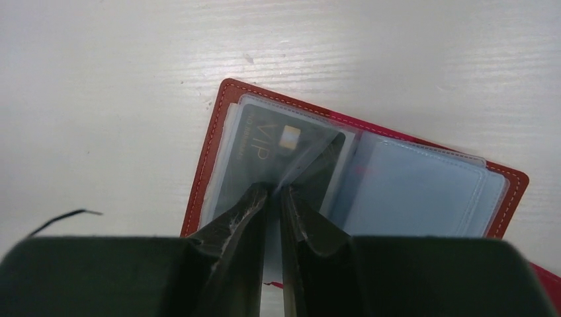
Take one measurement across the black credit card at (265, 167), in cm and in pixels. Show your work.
True span ≈ 5.6 cm
Opposite edges: (228, 157), (328, 185)
Apparent span = √((328 − 228)² + (185 − 157)²) = 104 px
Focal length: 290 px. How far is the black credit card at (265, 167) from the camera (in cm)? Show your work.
Depth = focal length × true span / apparent span = 290 × 5.6 / 104 = 15.6 cm
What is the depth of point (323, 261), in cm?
4.3
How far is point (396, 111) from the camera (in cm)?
14.5
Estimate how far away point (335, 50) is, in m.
0.144
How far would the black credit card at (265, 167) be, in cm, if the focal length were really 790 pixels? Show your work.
Depth = focal length × true span / apparent span = 790 × 5.6 / 104 = 42.5 cm
